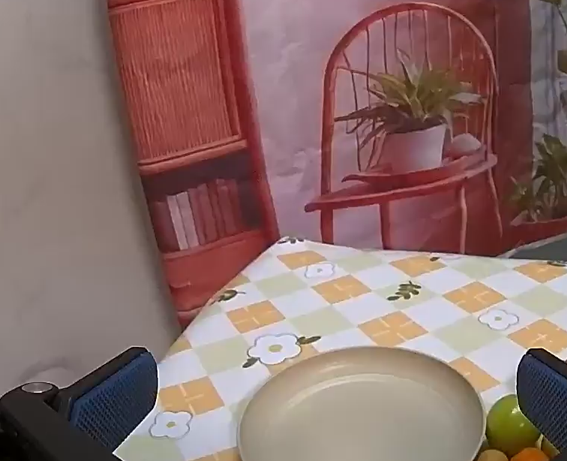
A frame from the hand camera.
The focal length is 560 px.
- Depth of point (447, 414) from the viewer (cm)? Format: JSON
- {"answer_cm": 43.8}
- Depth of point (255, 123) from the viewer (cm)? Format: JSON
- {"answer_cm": 96.1}
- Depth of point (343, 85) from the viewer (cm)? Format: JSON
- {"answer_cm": 99.5}
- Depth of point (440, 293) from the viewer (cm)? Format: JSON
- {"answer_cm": 63.1}
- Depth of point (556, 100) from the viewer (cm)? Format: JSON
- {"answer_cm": 118.6}
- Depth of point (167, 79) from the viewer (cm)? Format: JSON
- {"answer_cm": 88.1}
